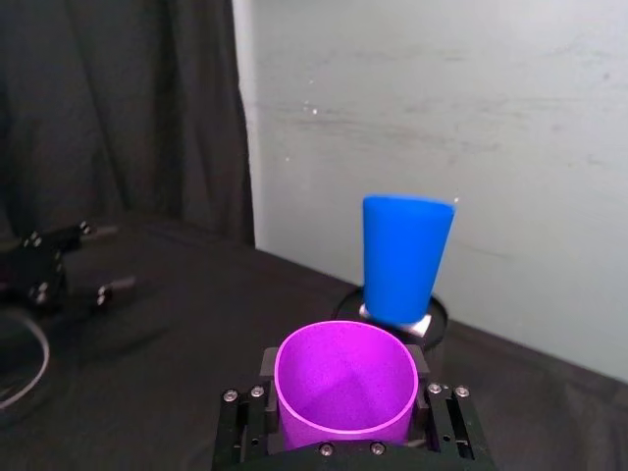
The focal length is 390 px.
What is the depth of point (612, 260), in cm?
57.8
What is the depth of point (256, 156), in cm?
98.1
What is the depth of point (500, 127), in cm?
61.3
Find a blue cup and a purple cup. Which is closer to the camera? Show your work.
Blue cup: at (406, 228), depth ≈ 24.1 cm
Purple cup: at (345, 375), depth ≈ 16.7 cm
Depths: 16.7 < 24.1
Answer: purple cup
